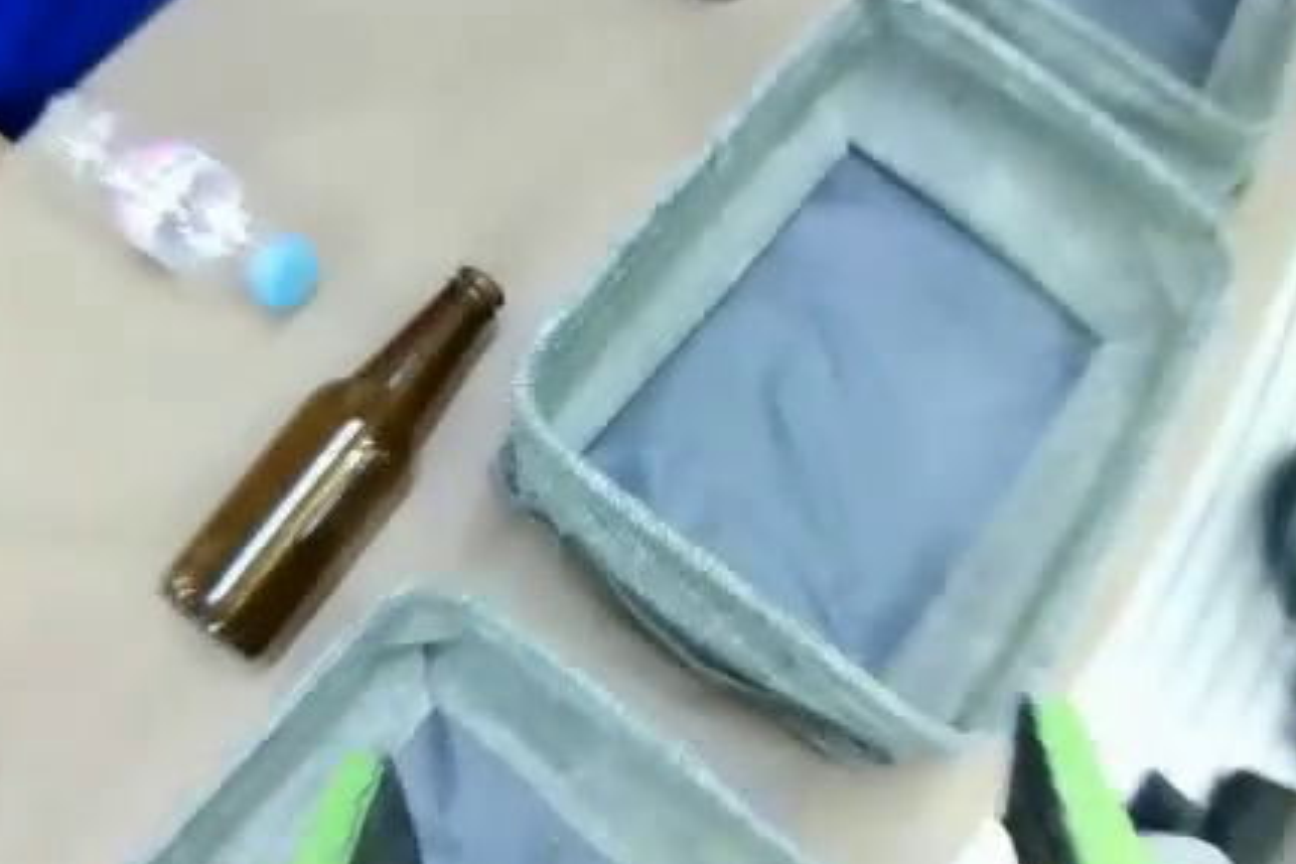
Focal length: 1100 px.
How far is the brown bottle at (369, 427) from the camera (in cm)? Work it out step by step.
Physical size ≈ 18.6 cm
Endpoints: (208, 629), (487, 280)
Size in the image = √((487 - 208)² + (629 - 280)²) = 447 px
Depth = focal length · physical size / size in the image = 1100 · 18.6 / 447 = 45.8 cm
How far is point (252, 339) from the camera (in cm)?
50.2
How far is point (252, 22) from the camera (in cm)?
56.4
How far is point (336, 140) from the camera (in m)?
0.535
